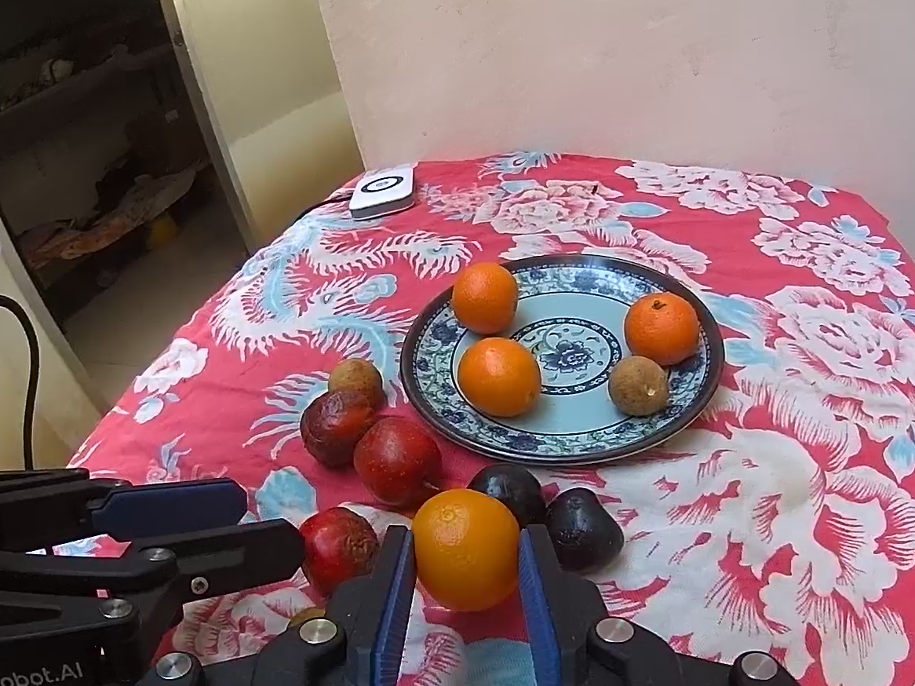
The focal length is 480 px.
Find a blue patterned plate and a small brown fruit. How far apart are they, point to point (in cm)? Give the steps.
Blue patterned plate: at (701, 391), depth: about 18.0 cm
Small brown fruit: at (638, 384), depth: about 17.6 cm
Difference across the image: about 3.0 cm
Depth difference = 18.0 - 17.6 = 0.4 cm
Total distance = sqrt(difference across the image^2 + depth difference^2) = sqrt(3.0^2 + 0.4^2) = 3.0 cm
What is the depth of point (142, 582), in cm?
8.7
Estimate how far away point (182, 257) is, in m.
2.13
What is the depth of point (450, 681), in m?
0.13
